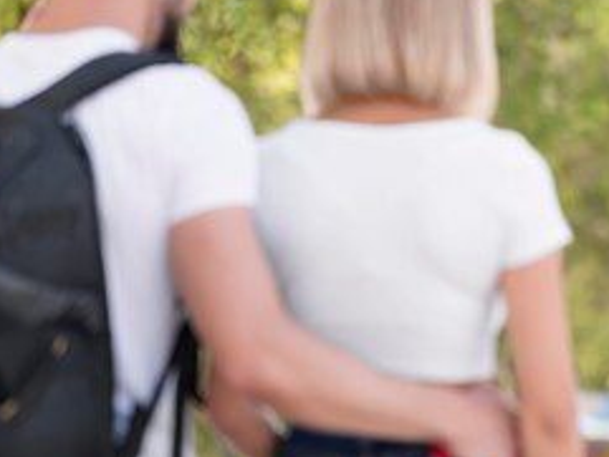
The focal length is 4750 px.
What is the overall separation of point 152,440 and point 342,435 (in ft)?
1.09

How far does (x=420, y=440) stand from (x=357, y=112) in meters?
0.47

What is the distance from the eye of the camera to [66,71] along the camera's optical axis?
5.84 m

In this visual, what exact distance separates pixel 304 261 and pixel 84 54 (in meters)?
0.43

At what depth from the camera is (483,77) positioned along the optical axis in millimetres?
6143

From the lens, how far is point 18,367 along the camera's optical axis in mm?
5511

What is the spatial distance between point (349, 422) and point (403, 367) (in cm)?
15

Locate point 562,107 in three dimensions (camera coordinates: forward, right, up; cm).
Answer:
(4464, 243, 114)

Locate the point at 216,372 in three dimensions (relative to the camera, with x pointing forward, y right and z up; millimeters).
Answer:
(5972, -111, -181)

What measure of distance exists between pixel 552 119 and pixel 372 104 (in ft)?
122

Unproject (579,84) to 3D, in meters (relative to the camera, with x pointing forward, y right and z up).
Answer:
(49.67, 2.88, 1.51)

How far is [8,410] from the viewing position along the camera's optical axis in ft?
18.1

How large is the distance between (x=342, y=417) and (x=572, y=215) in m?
51.2

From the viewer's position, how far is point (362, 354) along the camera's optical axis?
19.9 feet

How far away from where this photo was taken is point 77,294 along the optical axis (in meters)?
5.57

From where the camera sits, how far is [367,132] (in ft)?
20.0

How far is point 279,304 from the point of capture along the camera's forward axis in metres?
5.82

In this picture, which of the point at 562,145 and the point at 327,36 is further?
the point at 562,145

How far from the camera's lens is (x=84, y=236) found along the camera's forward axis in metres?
5.61

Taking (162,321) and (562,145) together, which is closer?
(162,321)
